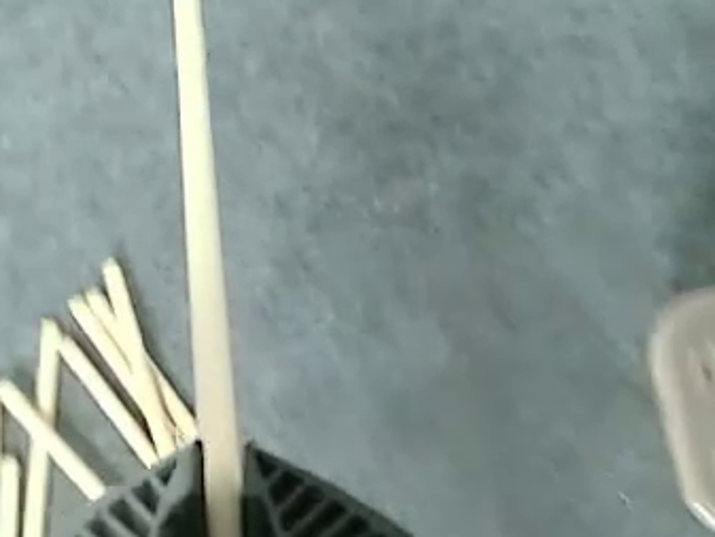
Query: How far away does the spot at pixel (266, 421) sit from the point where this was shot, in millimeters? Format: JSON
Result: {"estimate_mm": 275}
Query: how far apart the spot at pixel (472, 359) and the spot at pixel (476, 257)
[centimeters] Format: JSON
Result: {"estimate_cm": 3.0}
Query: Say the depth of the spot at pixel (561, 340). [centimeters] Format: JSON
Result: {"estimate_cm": 27.9}
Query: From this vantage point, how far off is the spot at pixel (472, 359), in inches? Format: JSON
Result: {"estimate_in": 11.0}
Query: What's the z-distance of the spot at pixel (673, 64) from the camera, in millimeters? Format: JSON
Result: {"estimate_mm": 292}
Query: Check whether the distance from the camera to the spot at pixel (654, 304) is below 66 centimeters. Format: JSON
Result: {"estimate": true}
